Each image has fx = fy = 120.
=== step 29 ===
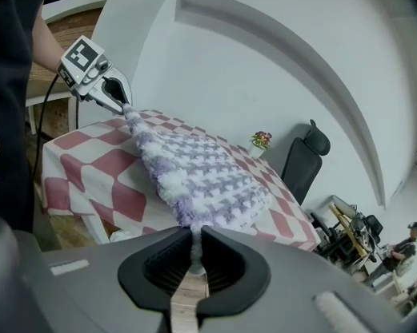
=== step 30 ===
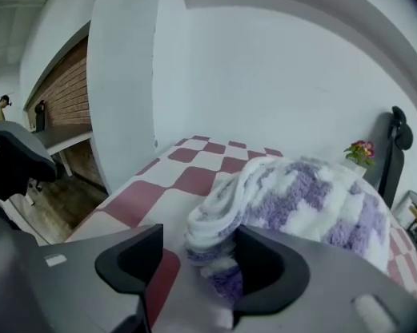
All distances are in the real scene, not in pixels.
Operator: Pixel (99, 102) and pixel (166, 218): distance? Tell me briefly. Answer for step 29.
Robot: It's about 297 mm.
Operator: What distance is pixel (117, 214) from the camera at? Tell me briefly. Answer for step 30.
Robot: 132 mm, roughly.
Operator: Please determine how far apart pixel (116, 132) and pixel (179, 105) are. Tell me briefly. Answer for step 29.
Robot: Around 507 mm, point to point.
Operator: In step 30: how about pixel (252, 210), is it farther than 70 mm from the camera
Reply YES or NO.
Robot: YES
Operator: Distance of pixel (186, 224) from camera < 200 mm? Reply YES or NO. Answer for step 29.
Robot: YES
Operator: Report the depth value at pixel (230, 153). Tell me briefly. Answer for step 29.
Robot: Somewhere near 557 mm.
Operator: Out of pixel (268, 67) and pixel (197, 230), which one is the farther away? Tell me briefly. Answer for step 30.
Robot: Farther: pixel (268, 67)
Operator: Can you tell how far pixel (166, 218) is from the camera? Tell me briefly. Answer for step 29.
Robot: Approximately 184 mm.
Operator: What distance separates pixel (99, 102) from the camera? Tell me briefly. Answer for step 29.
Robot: Depth: 193 mm.
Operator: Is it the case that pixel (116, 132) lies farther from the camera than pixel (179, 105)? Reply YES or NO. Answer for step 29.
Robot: NO
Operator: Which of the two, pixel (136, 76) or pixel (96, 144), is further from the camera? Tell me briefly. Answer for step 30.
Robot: Pixel (96, 144), I'd say.
